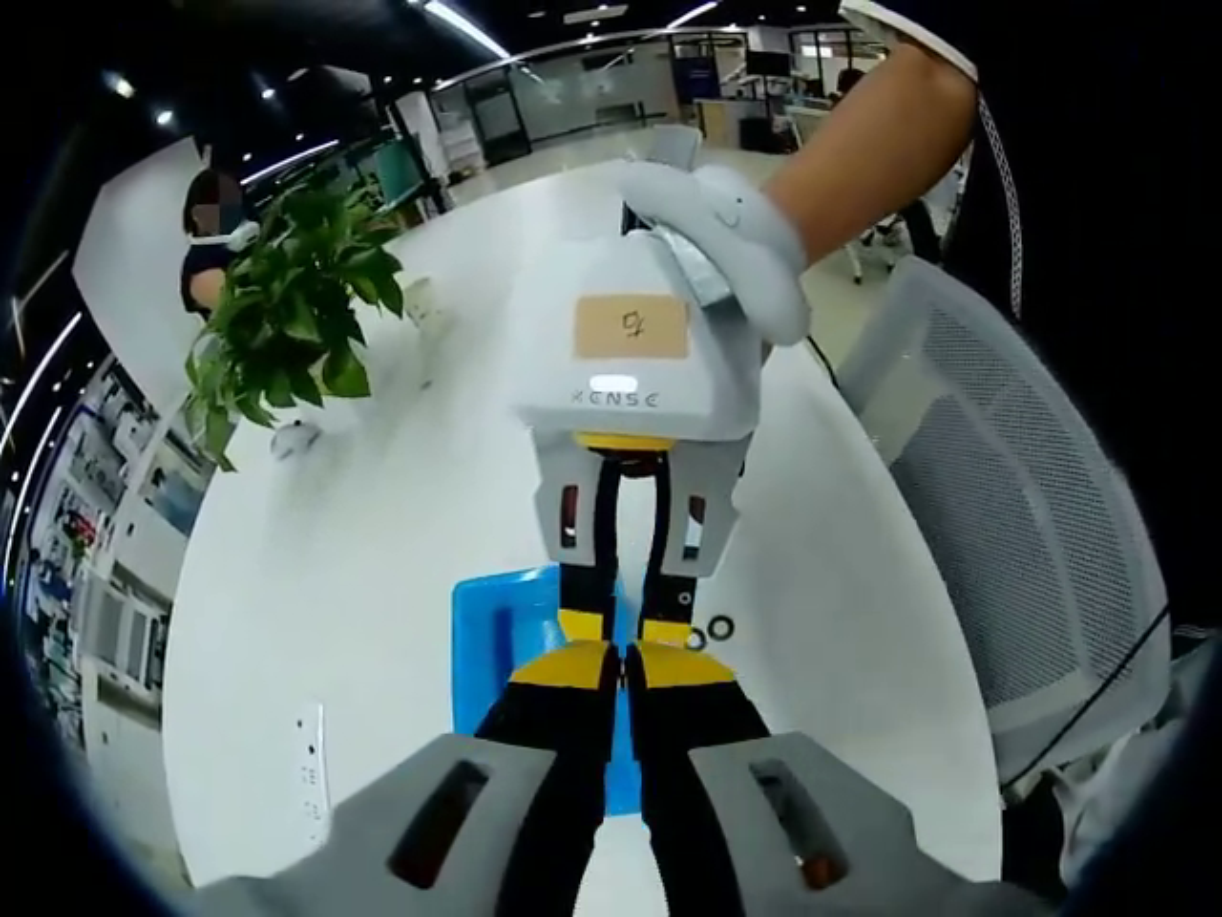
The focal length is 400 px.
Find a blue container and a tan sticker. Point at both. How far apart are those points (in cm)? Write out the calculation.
Blue container: pixel (506, 616), depth ~ 29.7 cm
Tan sticker: pixel (642, 325), depth ~ 8.6 cm
Difference across the image ~ 18.1 cm
Depth difference = 29.7 - 8.6 = 21.1 cm
Distance = sqrt(difference across the image**2 + depth difference**2) = sqrt(18.1**2 + 21.1**2) = 27.8 cm
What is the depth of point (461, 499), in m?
0.382
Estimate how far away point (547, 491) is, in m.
0.165
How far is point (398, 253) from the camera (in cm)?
106.6
